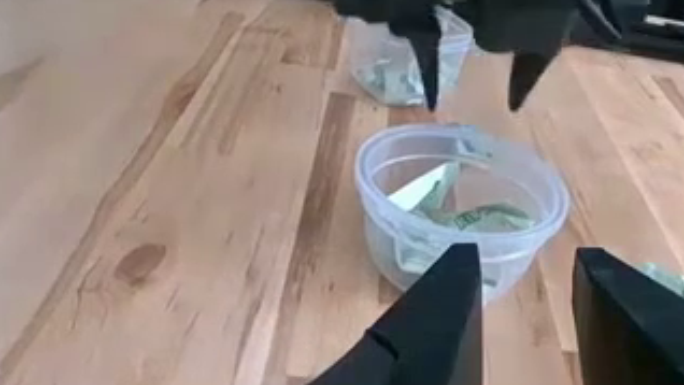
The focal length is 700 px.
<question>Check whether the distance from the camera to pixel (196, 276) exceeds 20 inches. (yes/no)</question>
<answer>no</answer>
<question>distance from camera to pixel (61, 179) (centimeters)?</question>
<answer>It's roughly 40.0 centimeters from the lens.</answer>
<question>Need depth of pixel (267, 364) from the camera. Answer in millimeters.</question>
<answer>Its depth is about 302 millimeters.</answer>
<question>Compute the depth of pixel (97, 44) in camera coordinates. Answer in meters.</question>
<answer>I'd estimate 0.554 meters.</answer>
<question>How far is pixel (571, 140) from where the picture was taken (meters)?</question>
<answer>Depth: 0.520 meters.</answer>
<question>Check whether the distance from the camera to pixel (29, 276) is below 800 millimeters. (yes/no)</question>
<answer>yes</answer>
